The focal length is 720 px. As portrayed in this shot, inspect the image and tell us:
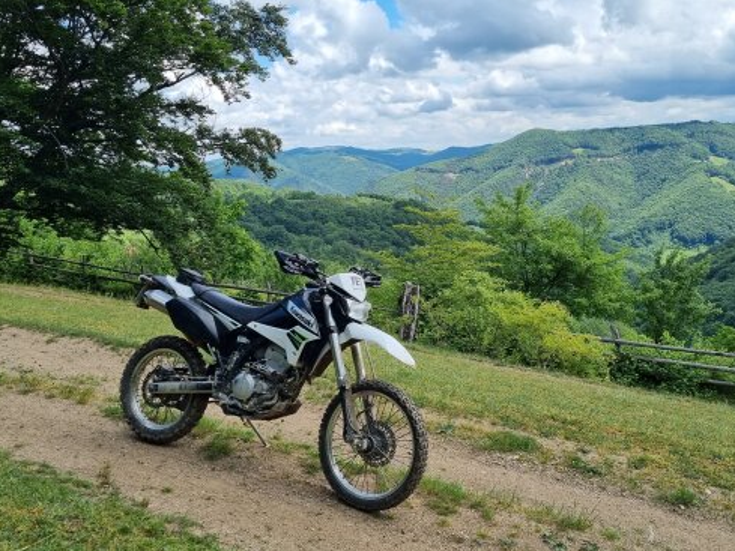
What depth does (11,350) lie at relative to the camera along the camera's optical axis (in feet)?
33.1

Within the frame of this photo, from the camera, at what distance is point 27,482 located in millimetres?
5000

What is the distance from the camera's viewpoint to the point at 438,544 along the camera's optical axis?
471 cm

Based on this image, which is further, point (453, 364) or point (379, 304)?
point (379, 304)

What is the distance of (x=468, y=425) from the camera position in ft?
26.7

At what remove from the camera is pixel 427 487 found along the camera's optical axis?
5635mm

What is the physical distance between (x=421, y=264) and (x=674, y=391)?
1237 centimetres

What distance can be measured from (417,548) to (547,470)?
270cm

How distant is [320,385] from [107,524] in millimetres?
5231

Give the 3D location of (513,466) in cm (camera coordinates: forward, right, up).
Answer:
(695, 140, -183)

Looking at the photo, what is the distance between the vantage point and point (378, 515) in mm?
5070

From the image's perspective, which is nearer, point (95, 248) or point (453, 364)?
point (453, 364)

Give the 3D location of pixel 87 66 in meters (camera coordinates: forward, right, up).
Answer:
(23.00, -8.84, 6.61)

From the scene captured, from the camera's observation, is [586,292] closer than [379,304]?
No

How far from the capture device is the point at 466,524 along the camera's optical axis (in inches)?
199

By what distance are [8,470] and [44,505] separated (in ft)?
2.75

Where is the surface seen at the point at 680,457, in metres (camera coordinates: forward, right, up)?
(7.65, 3.32, -1.93)

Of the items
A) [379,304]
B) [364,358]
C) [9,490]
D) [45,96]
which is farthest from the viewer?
[379,304]

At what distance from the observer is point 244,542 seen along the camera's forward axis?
4429 millimetres

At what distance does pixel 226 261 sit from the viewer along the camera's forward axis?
2728cm

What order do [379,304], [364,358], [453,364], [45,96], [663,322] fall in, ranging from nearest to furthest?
[364,358] < [453,364] < [45,96] < [379,304] < [663,322]

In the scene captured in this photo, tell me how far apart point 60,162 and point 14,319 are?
13480mm

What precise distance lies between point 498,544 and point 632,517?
5.28ft
